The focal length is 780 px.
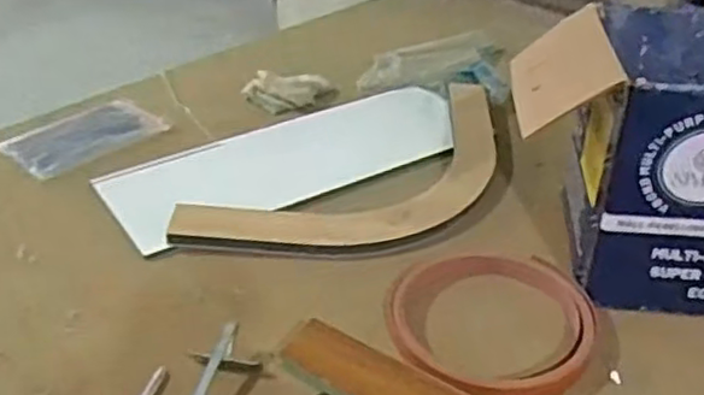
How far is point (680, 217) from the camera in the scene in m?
0.697

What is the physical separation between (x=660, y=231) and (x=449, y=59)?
49.3 centimetres

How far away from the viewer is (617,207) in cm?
69.8

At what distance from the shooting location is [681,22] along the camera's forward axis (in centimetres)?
77.3

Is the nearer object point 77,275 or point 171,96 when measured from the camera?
point 77,275

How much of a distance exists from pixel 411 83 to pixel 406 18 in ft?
0.786

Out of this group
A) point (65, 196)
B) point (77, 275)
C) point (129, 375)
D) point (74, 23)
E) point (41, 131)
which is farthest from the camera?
point (74, 23)

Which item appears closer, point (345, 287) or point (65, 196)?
point (345, 287)

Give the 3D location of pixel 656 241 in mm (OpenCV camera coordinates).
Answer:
(280, 40, 716)

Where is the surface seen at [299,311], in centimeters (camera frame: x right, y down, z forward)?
(-5.1, 11.0, 75.6)

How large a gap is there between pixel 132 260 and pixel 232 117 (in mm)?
305

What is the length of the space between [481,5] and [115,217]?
0.750 metres

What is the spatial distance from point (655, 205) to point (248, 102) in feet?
1.825

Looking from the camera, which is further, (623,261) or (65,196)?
(65,196)

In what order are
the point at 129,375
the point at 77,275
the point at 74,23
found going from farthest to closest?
the point at 74,23 > the point at 77,275 > the point at 129,375

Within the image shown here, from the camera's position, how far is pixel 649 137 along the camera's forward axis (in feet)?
2.120

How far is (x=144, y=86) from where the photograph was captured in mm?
1071

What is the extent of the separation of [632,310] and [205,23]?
168.8 cm

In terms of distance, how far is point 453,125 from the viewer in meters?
1.000

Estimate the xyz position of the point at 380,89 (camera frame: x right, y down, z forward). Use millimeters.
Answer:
(39, -150, 1083)

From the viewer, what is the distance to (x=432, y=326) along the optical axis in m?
0.736

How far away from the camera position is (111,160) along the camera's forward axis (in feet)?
3.007

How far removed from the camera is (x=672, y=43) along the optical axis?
0.779m
